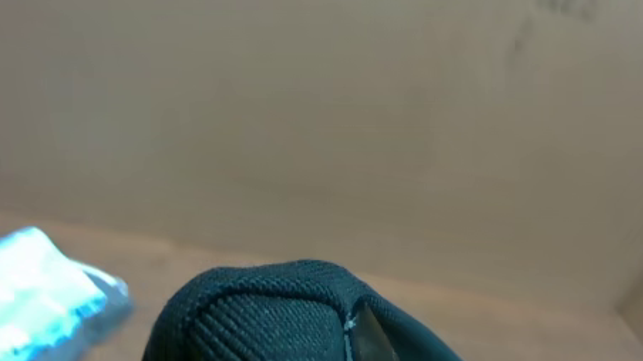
Operator: In this picture, how far from the camera is point (484,311)? Tell me briefly.
Robot: Around 103.3 cm.
Operator: Distance of point (256,20) from the lens? Answer in a sentence.
Robot: It's 67.6 cm away.
Operator: Measure how far point (339,132) and point (323,304) are from each other. Answer in a sentence.
Robot: That's roughly 71.9 cm.
Operator: Verify: point (323,304) has smaller depth from the camera than point (374,165).
Robot: Yep
Operator: Which is the closer of the two, point (339,132) or point (566,260)? Tell me briefly.
Robot: Should be point (339,132).
